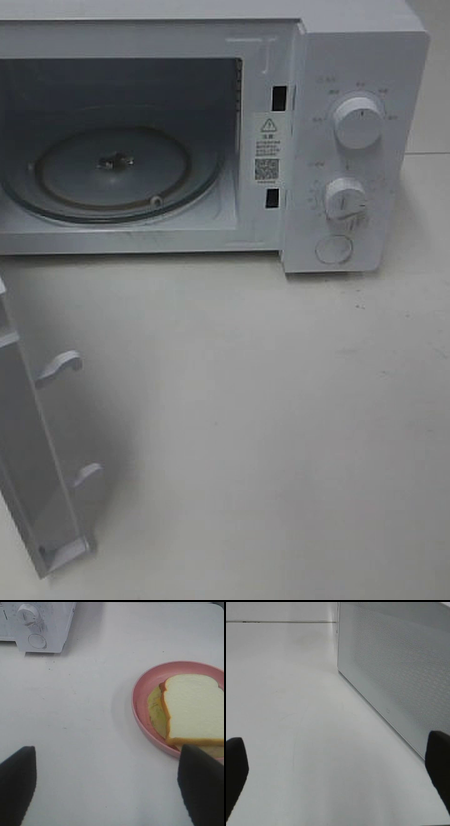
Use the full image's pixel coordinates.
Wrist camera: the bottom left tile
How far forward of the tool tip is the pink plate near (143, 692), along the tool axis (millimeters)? ~322 mm
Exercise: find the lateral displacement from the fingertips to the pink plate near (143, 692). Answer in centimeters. Right by 7.2 cm
